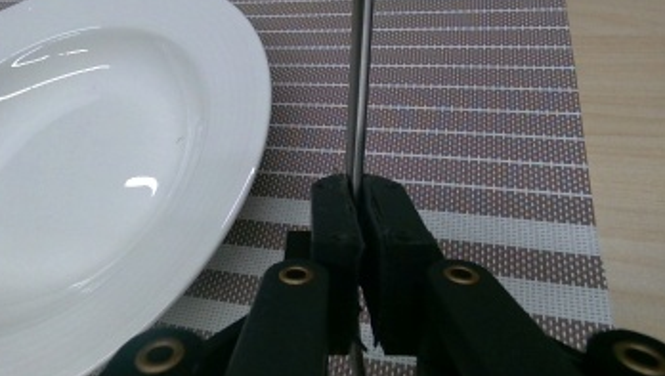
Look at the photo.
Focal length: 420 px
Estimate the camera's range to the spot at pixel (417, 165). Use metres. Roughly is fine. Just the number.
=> 0.17
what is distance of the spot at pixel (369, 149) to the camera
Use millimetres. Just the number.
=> 180
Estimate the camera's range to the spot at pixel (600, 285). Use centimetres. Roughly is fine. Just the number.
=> 14
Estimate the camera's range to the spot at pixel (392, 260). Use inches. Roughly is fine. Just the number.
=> 3
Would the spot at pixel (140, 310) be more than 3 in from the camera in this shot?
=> yes
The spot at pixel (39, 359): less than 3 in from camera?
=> no
